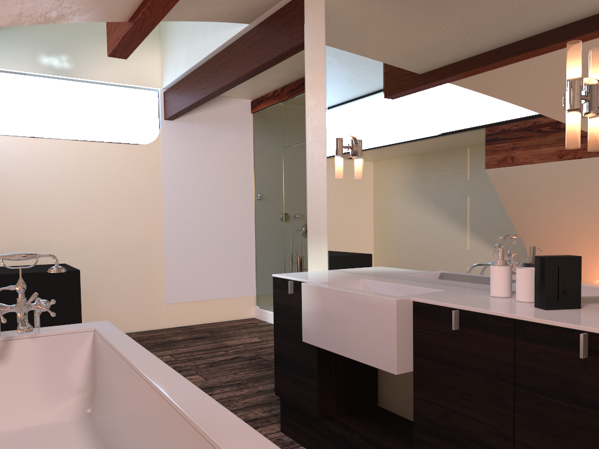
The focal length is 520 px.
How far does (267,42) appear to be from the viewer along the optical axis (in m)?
3.51

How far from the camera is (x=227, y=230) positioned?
229 inches

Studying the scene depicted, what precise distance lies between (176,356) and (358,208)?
2.44 meters

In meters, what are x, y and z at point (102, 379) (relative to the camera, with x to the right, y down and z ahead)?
(-0.84, 0.57, 2.20)

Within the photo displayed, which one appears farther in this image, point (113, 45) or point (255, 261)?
point (255, 261)

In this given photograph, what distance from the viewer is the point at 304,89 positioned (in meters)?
4.99

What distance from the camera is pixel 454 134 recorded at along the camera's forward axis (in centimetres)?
212

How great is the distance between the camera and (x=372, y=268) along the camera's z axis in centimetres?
258

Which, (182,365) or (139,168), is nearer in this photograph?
(182,365)

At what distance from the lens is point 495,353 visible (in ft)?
5.11

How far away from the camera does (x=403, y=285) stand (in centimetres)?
220

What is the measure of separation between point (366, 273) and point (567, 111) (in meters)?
1.25

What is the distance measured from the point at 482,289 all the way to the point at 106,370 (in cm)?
155

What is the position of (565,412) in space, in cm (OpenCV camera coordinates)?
(71, 45, 138)

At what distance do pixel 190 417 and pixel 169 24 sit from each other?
482 cm

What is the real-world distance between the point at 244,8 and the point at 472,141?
1.84 m

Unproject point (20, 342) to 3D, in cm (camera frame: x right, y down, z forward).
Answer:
(-118, 41, 220)

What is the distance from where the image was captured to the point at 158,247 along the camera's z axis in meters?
5.42

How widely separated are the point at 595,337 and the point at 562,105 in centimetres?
83

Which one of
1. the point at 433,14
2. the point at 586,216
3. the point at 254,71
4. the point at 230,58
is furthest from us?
the point at 230,58

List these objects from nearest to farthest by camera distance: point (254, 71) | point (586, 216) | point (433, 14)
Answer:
1. point (586, 216)
2. point (433, 14)
3. point (254, 71)

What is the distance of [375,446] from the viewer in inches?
84.0

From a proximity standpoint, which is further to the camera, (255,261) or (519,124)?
(255,261)
